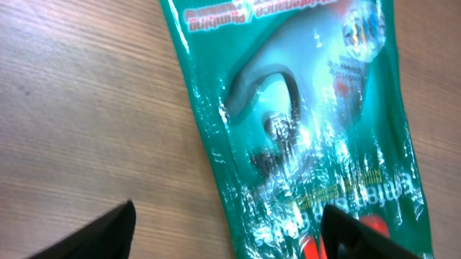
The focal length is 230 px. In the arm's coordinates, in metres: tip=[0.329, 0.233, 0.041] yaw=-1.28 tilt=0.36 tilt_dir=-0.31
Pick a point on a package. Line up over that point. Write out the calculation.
Package: pixel (289, 61)
Spot straight below the gripper: (211, 175)
Error right in the picture ≈ 0.047 m
Error up in the picture ≈ 0.069 m
Picture right, in the arm's axes = (cos(yaw), sin(yaw)) = (cos(-1.28), sin(-1.28)) = (0.287, -0.958)
Picture up, in the arm's axes = (-sin(yaw), cos(yaw)) = (0.958, 0.287)
Move = error right · picture right + error up · picture up = 0.047 · (0.287, -0.958) + 0.069 · (0.958, 0.287) = (0.080, -0.025) m
Goal = tip + move = (0.329, 0.233) + (0.080, -0.025) = (0.409, 0.208) m
Distance to move = √(0.080² + (-0.025)²) = 0.084 m
Lined up before moving (within 0.02 m)? 0.084 ≥ 0.02, so no
